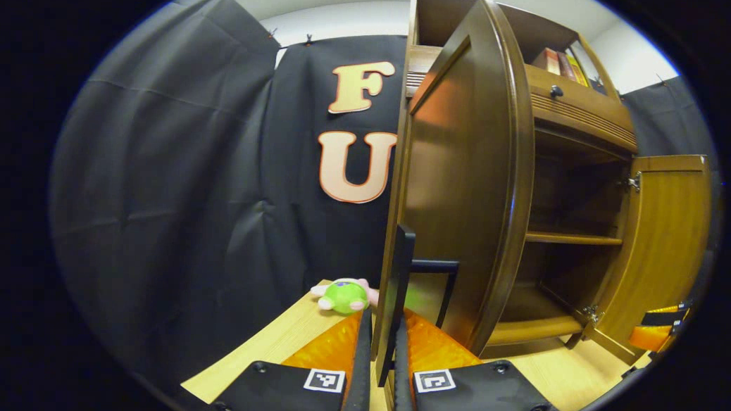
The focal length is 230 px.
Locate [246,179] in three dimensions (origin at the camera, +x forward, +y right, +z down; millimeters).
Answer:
(823, -485, -122)

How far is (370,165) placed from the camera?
85.6 centimetres

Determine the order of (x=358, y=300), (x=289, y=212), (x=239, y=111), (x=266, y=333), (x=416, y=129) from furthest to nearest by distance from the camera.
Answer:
(x=289, y=212), (x=239, y=111), (x=358, y=300), (x=266, y=333), (x=416, y=129)

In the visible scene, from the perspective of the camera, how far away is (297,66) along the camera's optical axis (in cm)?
90.7

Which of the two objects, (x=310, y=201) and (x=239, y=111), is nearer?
(x=239, y=111)

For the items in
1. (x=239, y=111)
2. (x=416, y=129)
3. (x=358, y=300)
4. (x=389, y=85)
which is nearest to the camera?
(x=416, y=129)

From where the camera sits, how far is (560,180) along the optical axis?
56.0 centimetres

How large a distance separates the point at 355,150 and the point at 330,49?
68.9cm

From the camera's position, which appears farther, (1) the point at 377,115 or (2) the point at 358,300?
(1) the point at 377,115

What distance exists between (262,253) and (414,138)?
33.01 inches

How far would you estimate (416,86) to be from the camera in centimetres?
32.1

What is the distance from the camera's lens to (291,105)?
0.92 meters

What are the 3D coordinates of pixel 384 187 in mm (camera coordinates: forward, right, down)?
(856, 71, -78)

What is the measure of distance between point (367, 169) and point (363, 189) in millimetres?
88

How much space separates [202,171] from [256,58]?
64.3 cm

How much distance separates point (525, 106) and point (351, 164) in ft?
2.65

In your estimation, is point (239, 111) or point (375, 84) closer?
point (239, 111)

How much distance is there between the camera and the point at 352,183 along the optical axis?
2.879ft

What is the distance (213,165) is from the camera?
26.34 inches

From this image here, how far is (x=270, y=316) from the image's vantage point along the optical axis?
877 mm

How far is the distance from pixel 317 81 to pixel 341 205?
0.67 meters

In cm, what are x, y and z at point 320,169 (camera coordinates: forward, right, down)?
(91.2, -19.0, -17.1)

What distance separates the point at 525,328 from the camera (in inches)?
15.11
